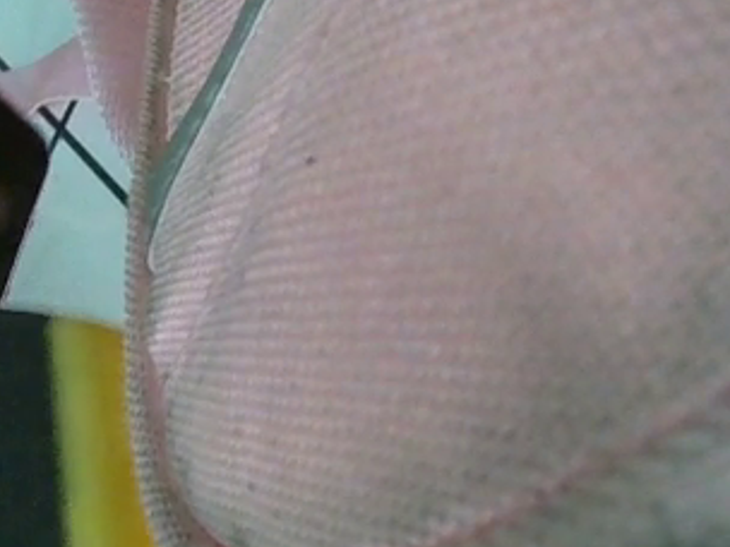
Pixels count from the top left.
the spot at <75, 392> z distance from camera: 0.108 m.
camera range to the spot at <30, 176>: 0.202 m.
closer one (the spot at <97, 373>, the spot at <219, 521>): The spot at <219, 521>.
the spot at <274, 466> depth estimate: 0.072 m.
